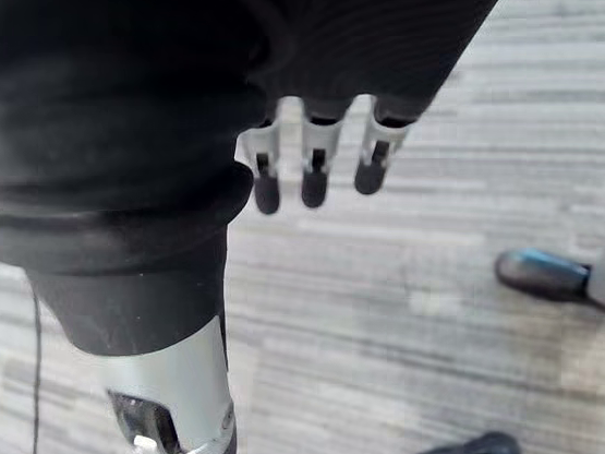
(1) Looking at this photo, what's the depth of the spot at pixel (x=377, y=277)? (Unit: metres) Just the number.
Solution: 0.596
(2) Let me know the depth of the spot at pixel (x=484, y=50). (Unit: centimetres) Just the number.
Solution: 64.0
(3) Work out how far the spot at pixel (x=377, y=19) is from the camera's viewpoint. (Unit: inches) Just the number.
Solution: 2.5
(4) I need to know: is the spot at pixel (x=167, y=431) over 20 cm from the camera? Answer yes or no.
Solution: no
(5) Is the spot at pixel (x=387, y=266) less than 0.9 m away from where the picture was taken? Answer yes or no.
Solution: yes
